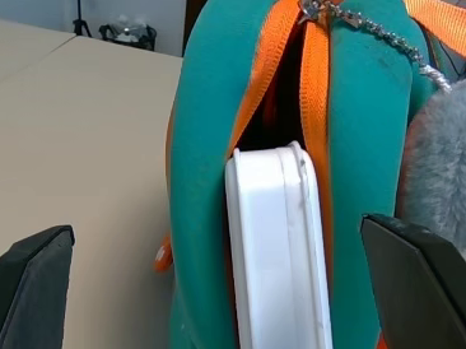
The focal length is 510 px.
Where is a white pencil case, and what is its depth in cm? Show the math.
Location: (282, 269)
Edges: (233, 277), (324, 269)
Apparent size = sqrt((324 - 233)**2 + (277 - 269)**2) = 91 px
True size ~ 2.8 cm
Depth = focal length * true size / apparent size = 510 * 2.8 / 91 = 15.7 cm
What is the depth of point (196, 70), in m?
0.168
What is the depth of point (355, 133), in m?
0.152
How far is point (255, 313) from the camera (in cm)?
15.9
